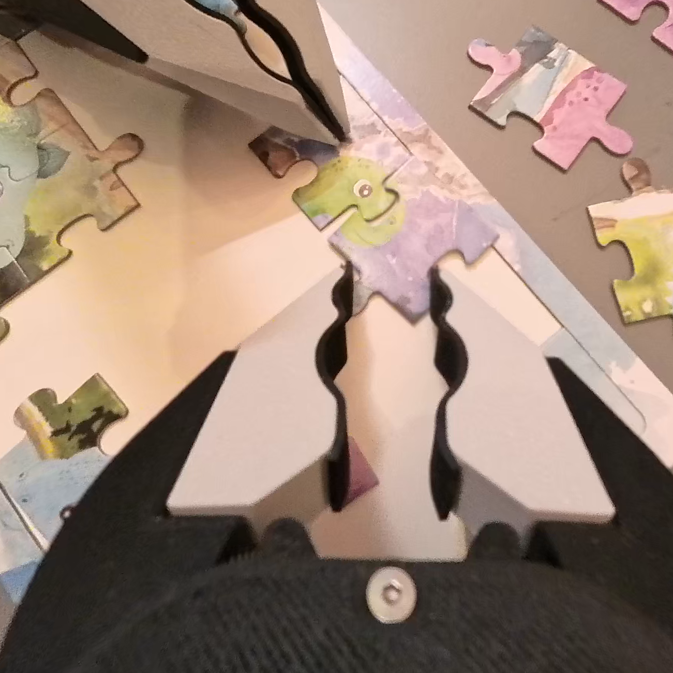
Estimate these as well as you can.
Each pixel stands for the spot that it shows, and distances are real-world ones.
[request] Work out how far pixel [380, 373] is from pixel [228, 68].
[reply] Roughly 11 centimeters.
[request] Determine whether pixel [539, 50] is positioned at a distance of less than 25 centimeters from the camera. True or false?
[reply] True.
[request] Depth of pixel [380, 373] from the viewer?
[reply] Roughly 15 centimeters.
